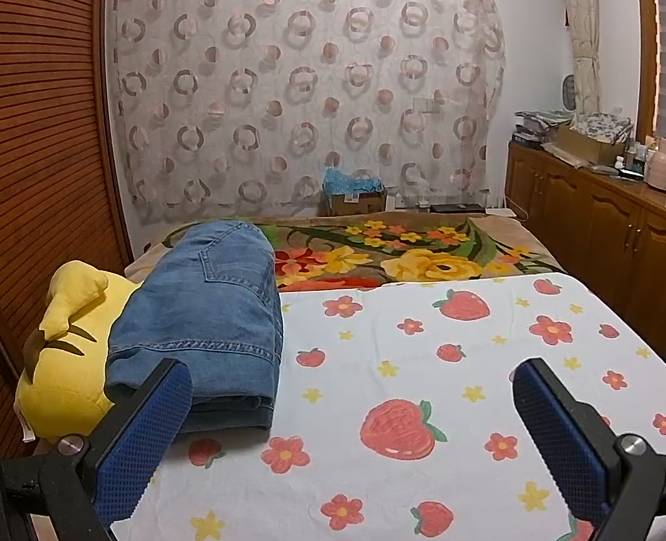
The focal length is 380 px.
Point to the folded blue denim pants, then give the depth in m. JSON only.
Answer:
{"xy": [209, 319], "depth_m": 0.355}

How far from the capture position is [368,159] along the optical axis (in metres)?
2.035

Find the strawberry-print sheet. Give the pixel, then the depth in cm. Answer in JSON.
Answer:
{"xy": [423, 463], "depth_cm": 29.6}

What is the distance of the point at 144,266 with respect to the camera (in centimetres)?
110.7

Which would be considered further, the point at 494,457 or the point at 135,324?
the point at 135,324

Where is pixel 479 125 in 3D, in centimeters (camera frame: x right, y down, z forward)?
(83.3, -82.9, 199.2)

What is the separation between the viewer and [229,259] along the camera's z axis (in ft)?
1.456

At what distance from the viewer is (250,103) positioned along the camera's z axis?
6.065ft

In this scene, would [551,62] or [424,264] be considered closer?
[424,264]

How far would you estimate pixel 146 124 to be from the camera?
5.981 feet

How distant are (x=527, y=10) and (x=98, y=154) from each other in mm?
2318

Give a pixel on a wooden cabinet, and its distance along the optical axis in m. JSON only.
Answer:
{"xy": [610, 226], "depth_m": 1.317}

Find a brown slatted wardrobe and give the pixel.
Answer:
(6, 120)

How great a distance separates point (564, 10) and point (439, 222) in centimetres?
177.0

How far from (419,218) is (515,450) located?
126.1 cm

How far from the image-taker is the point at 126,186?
196.5cm

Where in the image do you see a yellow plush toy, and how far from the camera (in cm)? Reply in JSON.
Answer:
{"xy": [62, 357], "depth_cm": 47.1}

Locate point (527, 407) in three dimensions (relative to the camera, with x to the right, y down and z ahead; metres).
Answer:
(0.059, 0.043, 0.102)

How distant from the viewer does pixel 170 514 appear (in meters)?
0.247

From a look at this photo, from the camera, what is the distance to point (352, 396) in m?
0.374

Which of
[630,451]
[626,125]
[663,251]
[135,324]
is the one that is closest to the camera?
[630,451]

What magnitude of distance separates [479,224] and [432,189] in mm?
762

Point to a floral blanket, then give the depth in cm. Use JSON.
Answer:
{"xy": [410, 251], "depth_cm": 121.8}
